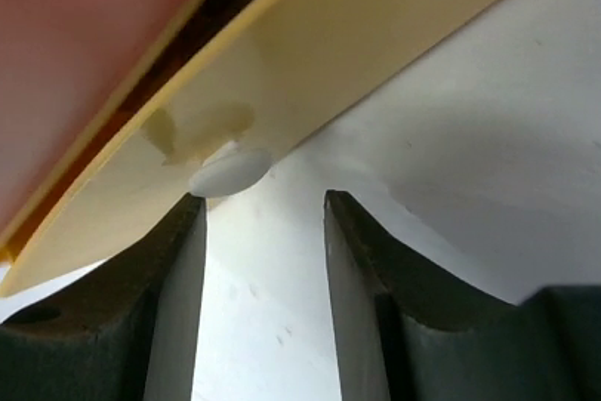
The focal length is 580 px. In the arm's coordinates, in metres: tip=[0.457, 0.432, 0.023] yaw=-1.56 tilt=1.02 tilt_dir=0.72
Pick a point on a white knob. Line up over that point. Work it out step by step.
White knob: pixel (230, 169)
Where the gripper would land: (334, 188)
Offset right in the image ≈ 0.000 m
Offset up in the image ≈ 0.012 m
Image right, in the arm's axes = (cos(yaw), sin(yaw)) = (cos(-1.56), sin(-1.56)) = (0.011, -1.000)
Image up, in the arm's axes = (-sin(yaw), cos(yaw)) = (1.000, 0.011)
Move = offset right · image right + offset up · image up = 0.000 · (0.011, -1.000) + 0.012 · (1.000, 0.011) = (0.012, 0.000) m
Goal = tip + move = (0.457, 0.432) + (0.012, 0.000) = (0.469, 0.432) m
Length of the move = √(0.012² + 0.000²) = 0.012 m
Lined up already (within 0.02 m)? 0.012 < 0.02, so yes
